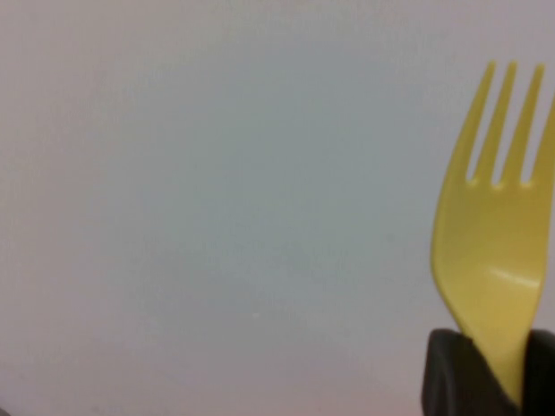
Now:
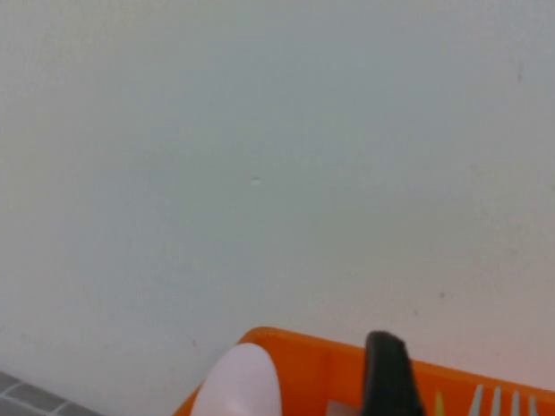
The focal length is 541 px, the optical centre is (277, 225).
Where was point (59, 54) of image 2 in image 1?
[104, 159]
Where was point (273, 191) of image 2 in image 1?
[262, 320]
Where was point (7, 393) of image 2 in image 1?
out of view
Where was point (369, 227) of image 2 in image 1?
[336, 373]
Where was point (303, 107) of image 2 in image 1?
[300, 262]
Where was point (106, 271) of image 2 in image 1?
[100, 348]
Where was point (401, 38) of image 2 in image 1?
[389, 234]
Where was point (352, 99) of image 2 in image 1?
[342, 267]
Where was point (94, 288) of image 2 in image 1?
[85, 360]
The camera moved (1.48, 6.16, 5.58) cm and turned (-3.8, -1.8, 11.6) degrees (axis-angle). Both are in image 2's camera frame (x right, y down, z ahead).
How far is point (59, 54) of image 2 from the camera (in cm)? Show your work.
Same point in image 1: (104, 159)
Lens distortion: small
With the camera's turn undone = (104, 159) rotated by (3.8, 1.8, -11.6) degrees = (108, 158)
Parallax in y = 158 - 54 = 104 px
Pixels from centre = 158 - 225 = -67 px
Depth = (focal length · move down - pixels from centre · move ahead) / parallax = (541 · 6.16 - (-67) · 5.58) / 104 = (3332.56 - (-373.86)) / 104 = 3706.42 / 104 = 35.6 cm
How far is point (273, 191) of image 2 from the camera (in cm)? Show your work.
Same point in image 1: (262, 320)
Lens distortion: small
With the camera's turn undone = (262, 320) rotated by (3.8, 1.8, -11.6) degrees = (295, 283)
Parallax in y = 283 - 191 = 92 px
Pixels from centre = 283 - 225 = 58 px
Depth = (focal length · move down - pixels from centre · move ahead) / parallax = (541 · 6.16 - 58 · 5.58) / 92 = (3332.56 - 323.64) / 92 = 3008.92 / 92 = 32.7 cm
